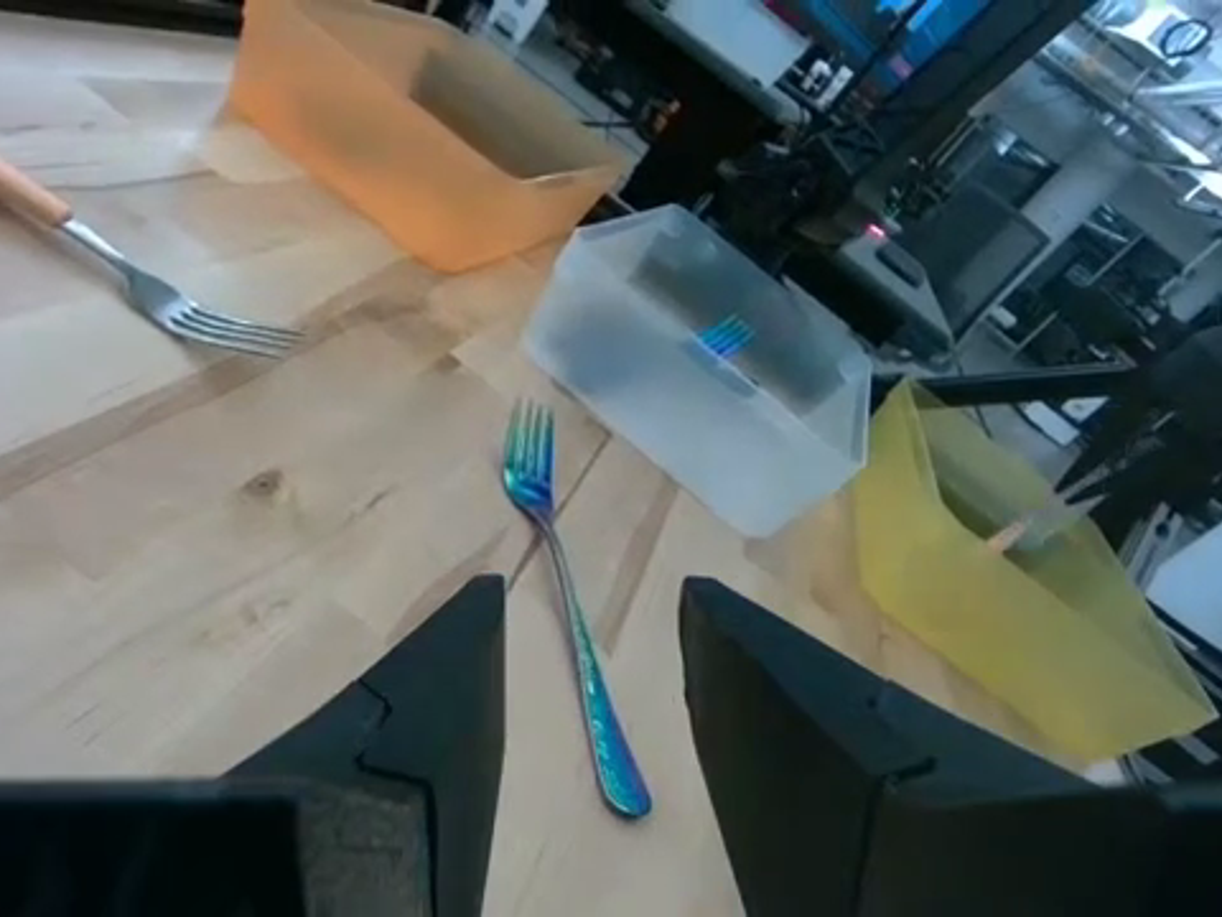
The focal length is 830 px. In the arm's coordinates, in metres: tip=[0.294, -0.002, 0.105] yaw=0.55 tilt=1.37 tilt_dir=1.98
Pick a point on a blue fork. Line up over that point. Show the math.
Blue fork: at (566, 612)
Going straight down, the gripper lands: below the image
Error right in the image: about 0.081 m
Error up in the image: about 0.139 m
Image right, in the arm's axes = (cos(yaw), sin(yaw)) = (cos(0.55), sin(0.55)) = (0.853, 0.523)
Image up, in the arm's axes = (-sin(yaw), cos(yaw)) = (-0.523, 0.853)
Move = error right * image right + error up * image up = 0.081 * (0.853, 0.523) + 0.139 * (-0.523, 0.853) = (-0.004, 0.161) m
Goal = tip + move = (0.294, -0.002) + (-0.004, 0.161) = (0.290, 0.159) m
Distance to move = sqrt((-0.004)^2 + 0.161^2) = 0.161 m
Lined up already (within 0.02 m)? 0.161 >= 0.02, so no
